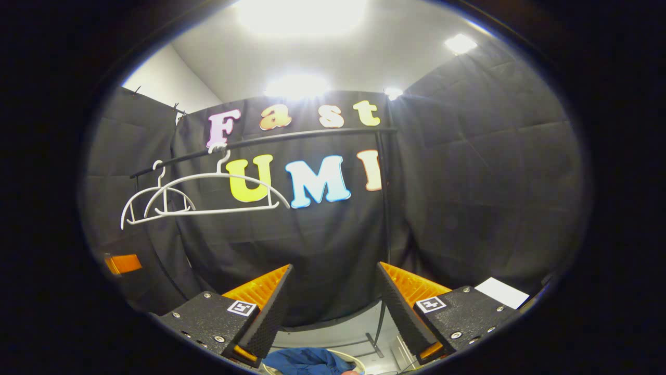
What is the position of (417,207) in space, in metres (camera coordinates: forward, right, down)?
(0.993, 0.538, 0.118)

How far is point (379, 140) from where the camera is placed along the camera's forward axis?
1.374 feet

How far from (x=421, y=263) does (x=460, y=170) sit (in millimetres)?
755

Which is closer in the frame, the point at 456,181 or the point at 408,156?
the point at 456,181

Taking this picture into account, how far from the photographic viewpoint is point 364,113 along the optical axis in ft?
3.594

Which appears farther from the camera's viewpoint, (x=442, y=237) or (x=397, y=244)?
(x=397, y=244)

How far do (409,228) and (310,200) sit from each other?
70.6cm

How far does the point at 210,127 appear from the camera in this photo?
88.3cm

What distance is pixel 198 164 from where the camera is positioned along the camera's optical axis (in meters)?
0.853

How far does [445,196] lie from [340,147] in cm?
71.0

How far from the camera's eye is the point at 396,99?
109.6 cm

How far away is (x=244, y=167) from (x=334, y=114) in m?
0.723

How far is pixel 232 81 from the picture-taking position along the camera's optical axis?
1.584m

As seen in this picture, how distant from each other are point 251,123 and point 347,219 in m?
0.968

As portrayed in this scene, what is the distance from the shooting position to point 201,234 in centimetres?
73.0

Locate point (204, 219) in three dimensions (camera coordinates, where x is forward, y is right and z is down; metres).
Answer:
(0.745, -0.766, 0.185)

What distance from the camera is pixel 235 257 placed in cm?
79.0

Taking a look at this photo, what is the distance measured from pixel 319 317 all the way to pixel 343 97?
1913mm

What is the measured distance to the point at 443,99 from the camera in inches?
26.87

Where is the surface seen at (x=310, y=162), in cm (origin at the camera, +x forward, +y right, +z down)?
(97.7, -14.2, -20.0)

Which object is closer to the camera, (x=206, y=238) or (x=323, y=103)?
(x=206, y=238)
